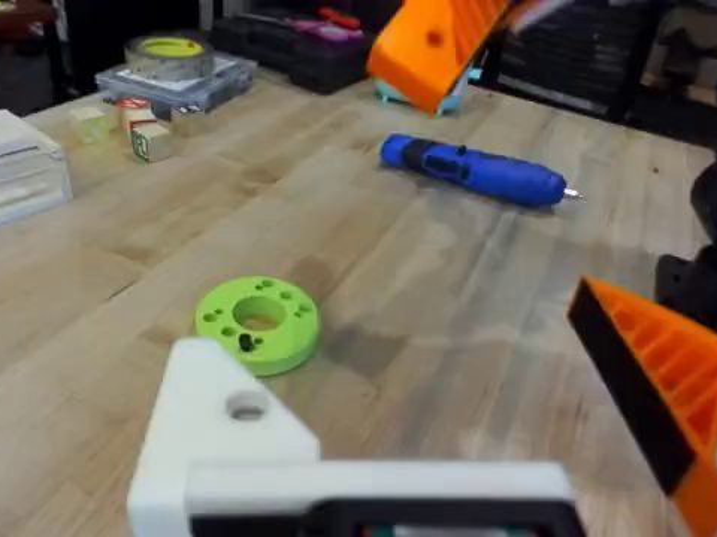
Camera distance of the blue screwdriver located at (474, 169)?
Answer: ~59.8 centimetres
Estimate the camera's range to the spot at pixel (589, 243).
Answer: ~57.2 centimetres
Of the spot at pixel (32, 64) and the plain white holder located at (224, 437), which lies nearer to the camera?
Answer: the plain white holder located at (224, 437)
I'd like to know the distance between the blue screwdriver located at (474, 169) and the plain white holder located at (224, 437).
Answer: ~53.8 centimetres
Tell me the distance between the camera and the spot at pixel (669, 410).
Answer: ~12.4 centimetres
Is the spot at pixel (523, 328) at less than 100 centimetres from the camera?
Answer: yes
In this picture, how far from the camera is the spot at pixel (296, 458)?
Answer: ~9.5 centimetres
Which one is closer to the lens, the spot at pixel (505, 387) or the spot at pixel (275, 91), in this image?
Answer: the spot at pixel (505, 387)
